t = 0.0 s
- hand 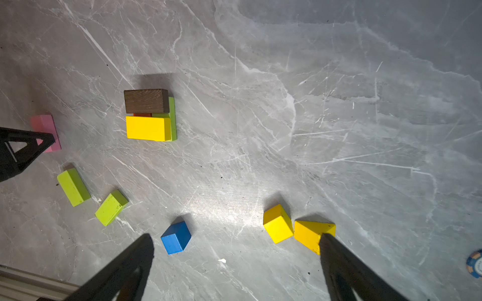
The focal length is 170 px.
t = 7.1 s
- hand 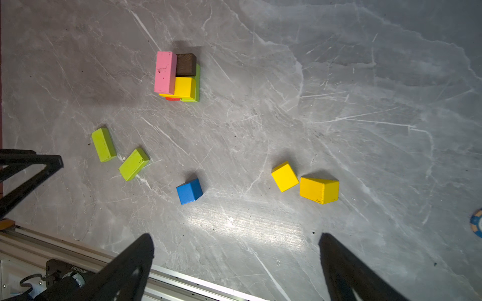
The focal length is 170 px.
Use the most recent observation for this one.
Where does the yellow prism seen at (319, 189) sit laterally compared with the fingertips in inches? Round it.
5 right
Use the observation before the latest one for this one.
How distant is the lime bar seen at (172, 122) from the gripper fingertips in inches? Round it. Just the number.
8
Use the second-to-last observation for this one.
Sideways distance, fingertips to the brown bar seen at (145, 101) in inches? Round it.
5 left
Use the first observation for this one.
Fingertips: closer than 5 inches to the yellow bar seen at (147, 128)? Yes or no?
no
